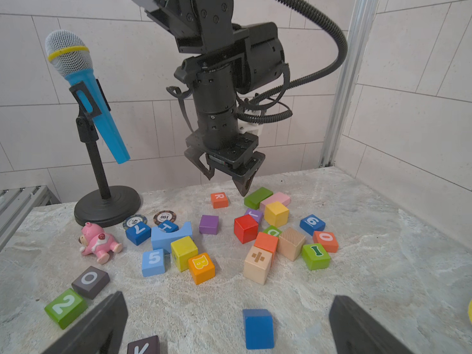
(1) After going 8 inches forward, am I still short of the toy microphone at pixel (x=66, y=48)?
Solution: yes
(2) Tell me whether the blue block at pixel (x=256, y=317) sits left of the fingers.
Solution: no
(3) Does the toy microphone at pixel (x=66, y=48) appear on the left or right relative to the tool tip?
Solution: left
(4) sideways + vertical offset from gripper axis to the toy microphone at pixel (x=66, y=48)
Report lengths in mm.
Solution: 220 left; 109 up
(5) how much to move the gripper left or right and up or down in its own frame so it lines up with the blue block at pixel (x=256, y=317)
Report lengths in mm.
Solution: 32 right; 145 down
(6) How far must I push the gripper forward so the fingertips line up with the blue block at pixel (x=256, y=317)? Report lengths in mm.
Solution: 90
